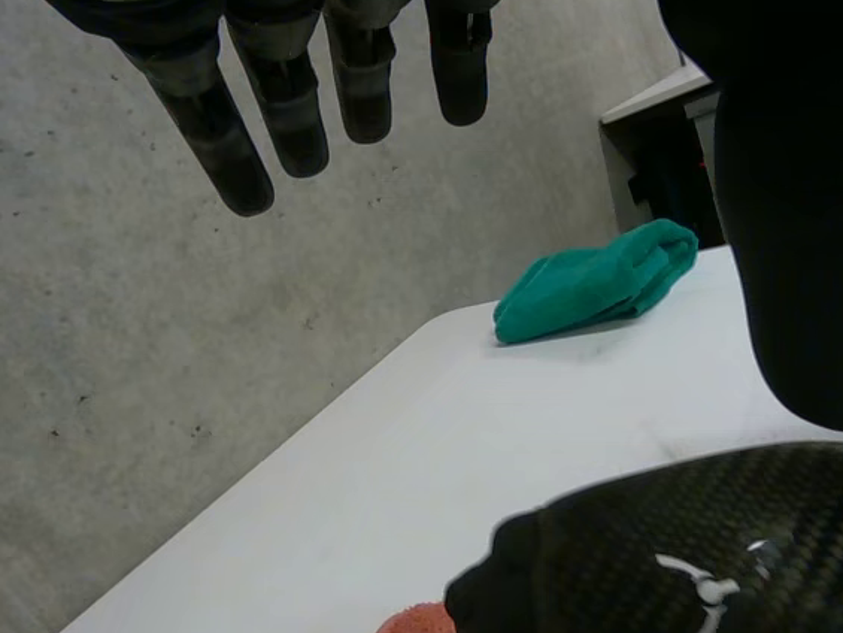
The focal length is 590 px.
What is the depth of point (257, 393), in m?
0.711
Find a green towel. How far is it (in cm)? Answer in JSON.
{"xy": [575, 288], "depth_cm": 61.3}
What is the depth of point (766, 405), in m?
0.394
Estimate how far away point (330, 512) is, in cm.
50.6
